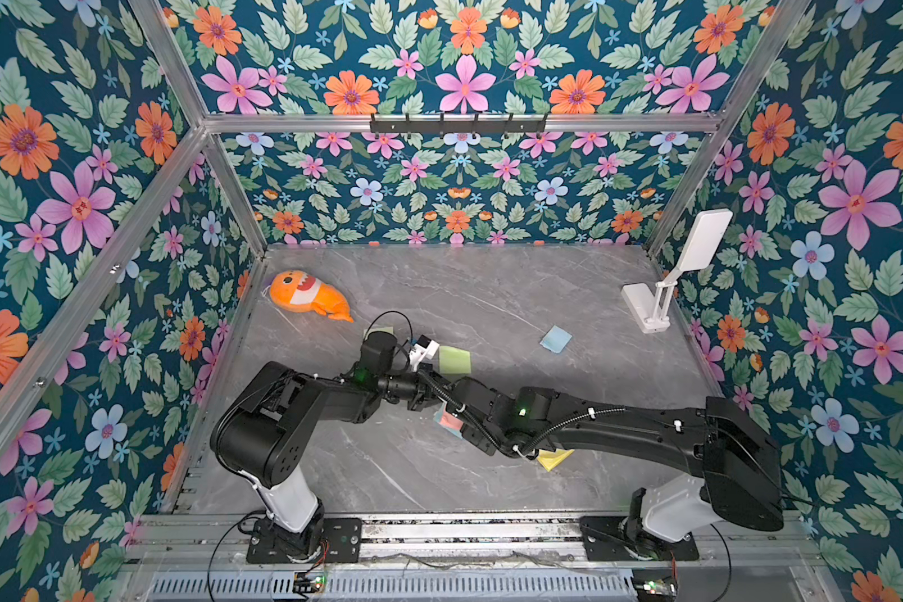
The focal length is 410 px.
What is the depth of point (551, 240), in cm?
126.1
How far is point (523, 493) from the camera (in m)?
0.81
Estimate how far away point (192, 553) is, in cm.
74.1
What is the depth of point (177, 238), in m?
0.90
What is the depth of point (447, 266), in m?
1.18
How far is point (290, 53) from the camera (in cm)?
84.1
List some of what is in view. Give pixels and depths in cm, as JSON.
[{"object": "white phone stand", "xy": [656, 317], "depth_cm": 102.8}, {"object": "black hook rail", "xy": [408, 126], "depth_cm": 94.0}, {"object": "orange clownfish plush toy", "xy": [299, 291], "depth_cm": 101.7}]
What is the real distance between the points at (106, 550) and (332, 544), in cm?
37.9
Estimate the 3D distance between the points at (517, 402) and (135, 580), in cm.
74.1
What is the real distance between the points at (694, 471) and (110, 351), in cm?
89.8
